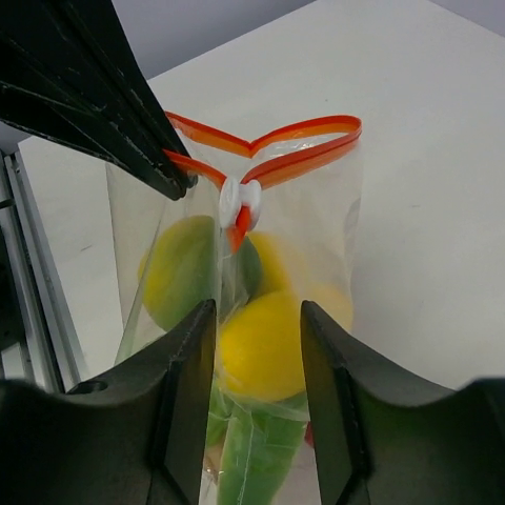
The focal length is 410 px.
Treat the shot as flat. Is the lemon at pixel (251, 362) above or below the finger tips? below
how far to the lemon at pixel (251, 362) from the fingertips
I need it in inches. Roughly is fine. 2
